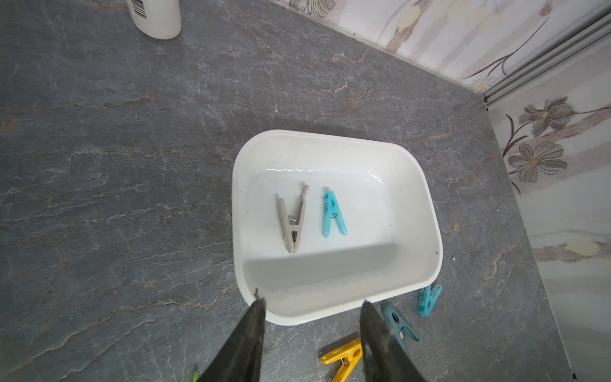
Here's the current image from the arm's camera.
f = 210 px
Query: In a top-to-bottom list of what's in the photo, would the teal clothespin at <333, 215> be placed after the yellow peg at <344, 358>?
Result: No.
Query: If the picture were flipped upside down, would the teal clothespin at <333, 215> be above the yellow peg at <344, 358>?
Result: No.
